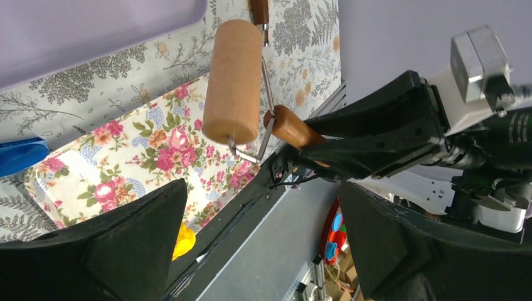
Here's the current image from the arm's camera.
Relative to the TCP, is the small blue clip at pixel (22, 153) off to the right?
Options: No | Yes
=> No
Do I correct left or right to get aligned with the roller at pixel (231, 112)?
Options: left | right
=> left
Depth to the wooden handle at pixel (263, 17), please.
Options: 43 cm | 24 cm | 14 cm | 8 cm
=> 43 cm
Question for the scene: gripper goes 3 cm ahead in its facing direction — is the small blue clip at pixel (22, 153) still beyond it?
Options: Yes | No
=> Yes
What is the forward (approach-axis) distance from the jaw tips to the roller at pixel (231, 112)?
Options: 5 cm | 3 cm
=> 5 cm
